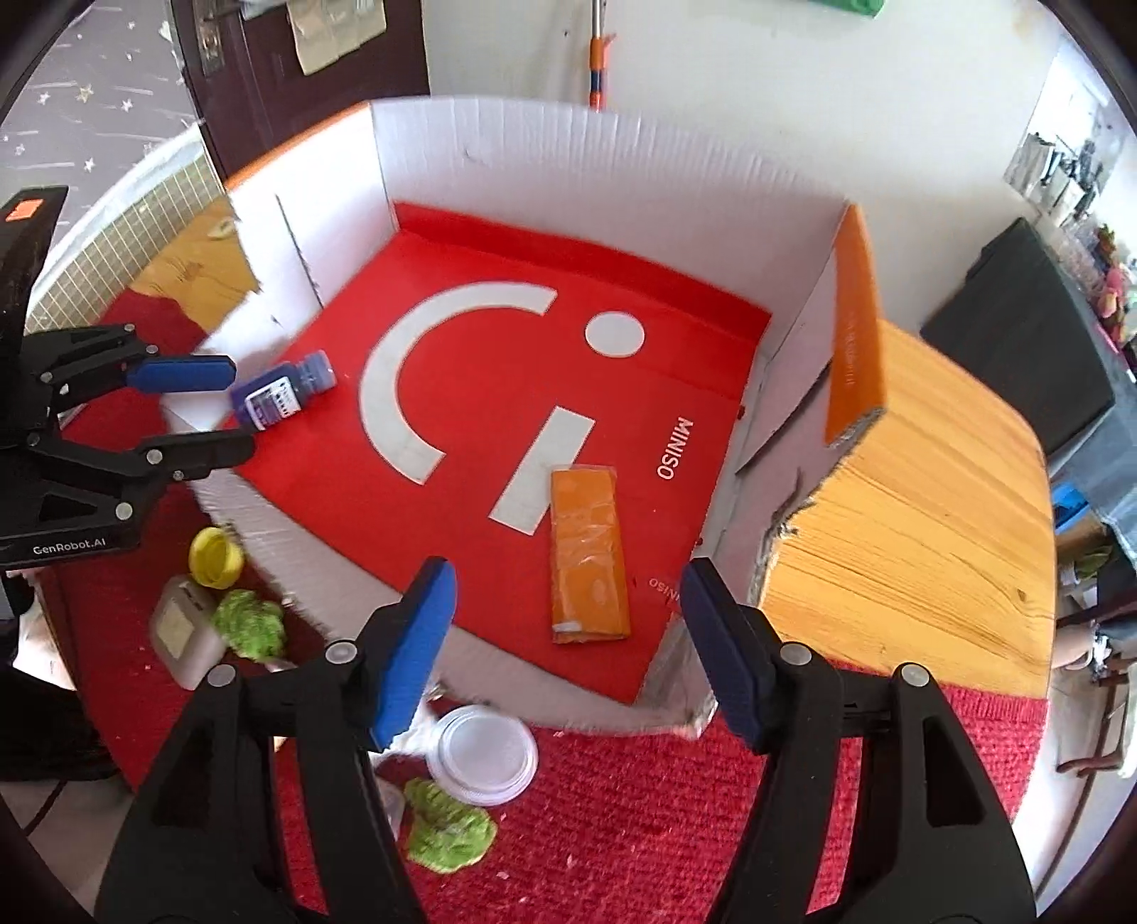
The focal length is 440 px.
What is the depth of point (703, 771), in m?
0.145
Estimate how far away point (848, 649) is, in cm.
16.8
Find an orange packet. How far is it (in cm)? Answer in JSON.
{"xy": [589, 558], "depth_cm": 18.4}
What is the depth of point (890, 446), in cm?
22.3
